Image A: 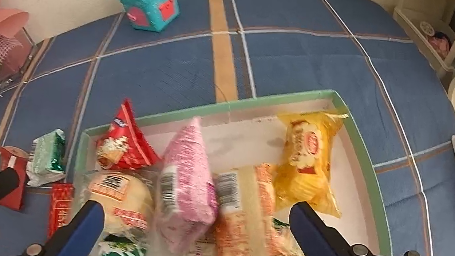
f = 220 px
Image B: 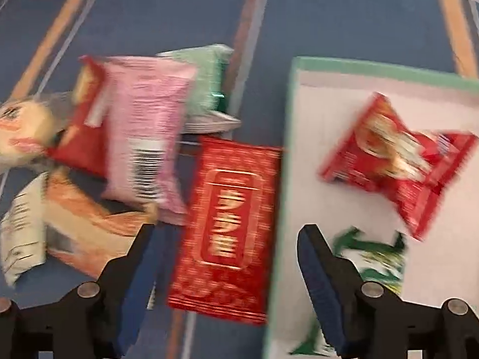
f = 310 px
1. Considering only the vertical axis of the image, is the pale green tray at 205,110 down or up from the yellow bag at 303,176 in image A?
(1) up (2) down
(1)
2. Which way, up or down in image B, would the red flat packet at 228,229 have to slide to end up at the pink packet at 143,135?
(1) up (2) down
(1)
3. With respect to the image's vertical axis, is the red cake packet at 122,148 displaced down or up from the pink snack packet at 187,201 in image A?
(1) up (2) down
(1)
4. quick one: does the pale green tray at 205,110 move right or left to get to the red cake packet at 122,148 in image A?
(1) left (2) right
(1)
